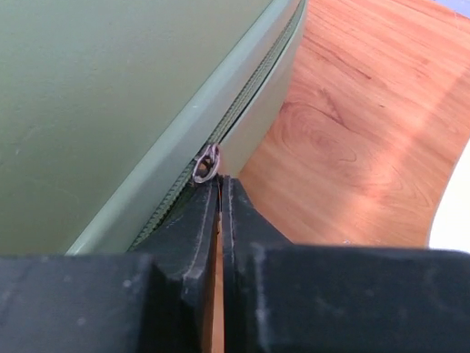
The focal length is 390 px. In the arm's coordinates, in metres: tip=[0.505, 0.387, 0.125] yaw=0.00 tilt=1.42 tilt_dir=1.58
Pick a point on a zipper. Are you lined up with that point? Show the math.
Zipper: at (201, 169)
Spot straight below the gripper: (202, 189)
Error right in the picture ≈ 0.001 m
Error up in the picture ≈ 0.000 m
Picture right, in the arm's axes = (cos(yaw), sin(yaw)) = (cos(0.00), sin(0.00)) = (1.000, 0.000)
Picture up, in the arm's axes = (-sin(yaw), cos(yaw)) = (0.000, 1.000)
Move = error right × picture right + error up × picture up = 0.001 × (1.000, 0.000) + 0.000 × (0.000, 1.000) = (0.001, 0.000) m
New position = tip + move = (0.505, 0.387) + (0.001, 0.000) = (0.506, 0.387) m
Distance to move = √(0.001² + 0.000²) = 0.001 m
Lined up (within 0.02 m)? 0.001 < 0.02, so yes
